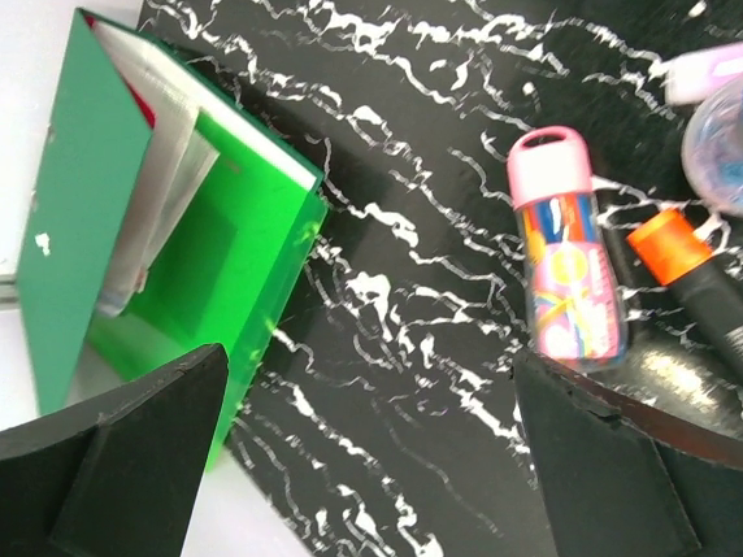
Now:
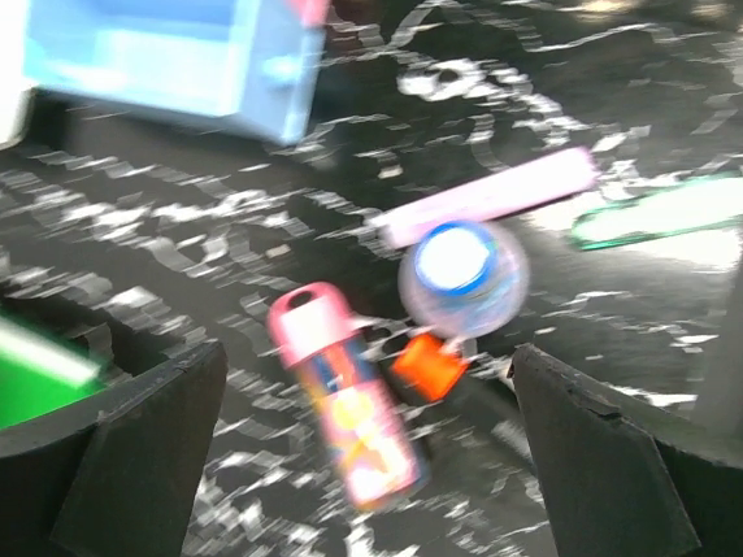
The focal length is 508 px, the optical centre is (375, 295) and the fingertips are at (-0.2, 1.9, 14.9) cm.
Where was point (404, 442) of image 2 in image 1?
[613, 315]
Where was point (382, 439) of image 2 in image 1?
[592, 304]
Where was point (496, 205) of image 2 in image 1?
out of view
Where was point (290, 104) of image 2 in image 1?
out of view
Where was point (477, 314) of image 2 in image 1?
out of view
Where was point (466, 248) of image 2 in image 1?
out of view
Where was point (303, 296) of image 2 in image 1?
[550, 137]
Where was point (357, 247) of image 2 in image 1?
[630, 96]
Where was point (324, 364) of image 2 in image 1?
[554, 211]
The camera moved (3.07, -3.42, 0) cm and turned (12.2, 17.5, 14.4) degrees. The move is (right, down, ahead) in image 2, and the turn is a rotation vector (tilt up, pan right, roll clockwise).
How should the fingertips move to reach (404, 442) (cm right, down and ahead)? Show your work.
In image 1: (613, 315)
Lens distortion: small
Corrected for the turn = (613, 315) rotated by (-12.2, -17.5, -14.4) degrees = (457, 381)
Shift in y = 381 − 442 = -61 px
Pixels from centre = 381 − 295 = 86 px
Depth = (focal length × move down − pixels from centre × move ahead) / shift = (508 × (-3.42) − 86 × 0) / (-61) = (-1737.36 − 0) / (-61) = -1737.36 / (-61) = 28.5 cm
Right of the camera = (x − centre x) × depth / focal length = (404 − 375) × 28.5 / 508 = 1.6 cm
Down from the camera = (y − centre y) × depth / focal length = (442 − 295) × 28.5 / 508 = 8.2 cm
Offset = (right, down, depth) − fingertips = (1.6, 8.2, 28.5) − (-0.2, 1.9, 14.9) = (1.8, 6.3, 13.6) cm
Between the fingers? no
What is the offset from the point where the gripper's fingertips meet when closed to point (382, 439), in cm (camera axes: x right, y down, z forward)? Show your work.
In image 1: (592, 304)
Lens distortion: small
Corrected for the turn = (592, 304) rotated by (-12.2, -17.5, -14.4) degrees = (437, 376)
Shift in y = 376 − 439 = -63 px
Pixels from centre = 376 − 295 = 81 px
Depth = (focal length × move down − pixels from centre × move ahead) / shift = (508 × (-3.42) − 81 × 0) / (-63) = (-1737.36 − 0) / (-63) = -1737.36 / (-63) = 27.6 cm
Right of the camera = (x − centre x) × depth / focal length = (382 − 375) × 27.6 / 508 = 0.4 cm
Down from the camera = (y − centre y) × depth / focal length = (439 − 295) × 27.6 / 508 = 7.8 cm
Offset = (right, down, depth) − fingertips = (0.4, 7.8, 27.6) − (-0.2, 1.9, 14.9) = (0.6, 5.9, 12.7) cm
Between the fingers? no
